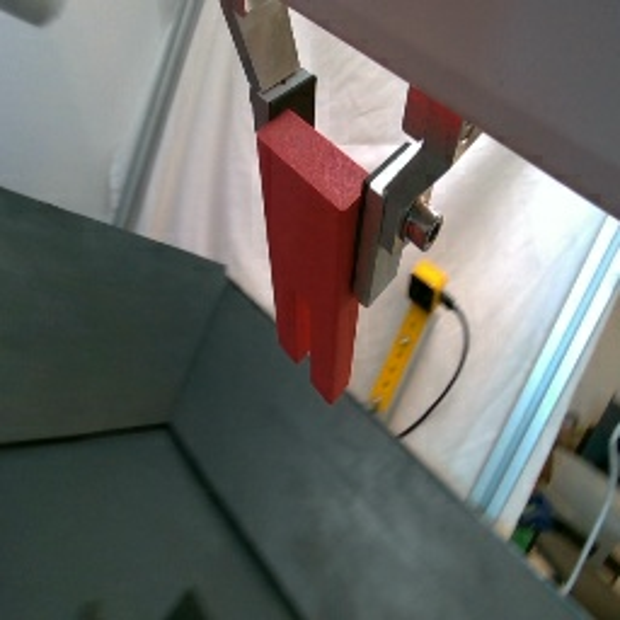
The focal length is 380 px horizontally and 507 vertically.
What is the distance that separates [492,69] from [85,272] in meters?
0.50

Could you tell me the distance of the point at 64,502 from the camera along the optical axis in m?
0.37

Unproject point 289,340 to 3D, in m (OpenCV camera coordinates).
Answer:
(-0.006, 0.010, 0.182)

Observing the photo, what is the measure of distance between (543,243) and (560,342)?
10.9 centimetres

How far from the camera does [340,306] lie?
136 mm

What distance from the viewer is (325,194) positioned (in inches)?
4.37

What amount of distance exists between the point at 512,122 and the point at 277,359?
527 mm

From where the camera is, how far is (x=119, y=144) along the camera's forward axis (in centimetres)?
96.1

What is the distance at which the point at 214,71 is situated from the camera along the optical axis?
0.88 meters

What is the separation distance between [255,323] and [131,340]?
0.19m

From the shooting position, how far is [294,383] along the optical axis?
558 millimetres

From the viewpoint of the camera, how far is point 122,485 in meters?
0.42

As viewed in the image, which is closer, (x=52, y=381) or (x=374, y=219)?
(x=374, y=219)

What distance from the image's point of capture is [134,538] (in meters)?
0.38

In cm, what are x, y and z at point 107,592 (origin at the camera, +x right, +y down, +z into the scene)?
(-16.9, 18.2, 32.6)

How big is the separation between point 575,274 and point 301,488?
1.372ft

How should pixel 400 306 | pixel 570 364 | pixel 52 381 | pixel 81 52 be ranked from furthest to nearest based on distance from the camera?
pixel 81 52, pixel 400 306, pixel 570 364, pixel 52 381

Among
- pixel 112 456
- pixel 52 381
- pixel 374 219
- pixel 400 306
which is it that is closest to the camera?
pixel 374 219

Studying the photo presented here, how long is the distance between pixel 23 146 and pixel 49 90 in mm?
107

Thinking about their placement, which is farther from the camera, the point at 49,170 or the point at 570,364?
the point at 49,170

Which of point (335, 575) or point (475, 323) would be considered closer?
point (335, 575)

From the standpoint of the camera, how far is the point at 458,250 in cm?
58.1

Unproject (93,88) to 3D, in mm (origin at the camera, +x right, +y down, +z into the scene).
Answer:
(-484, -389, 867)
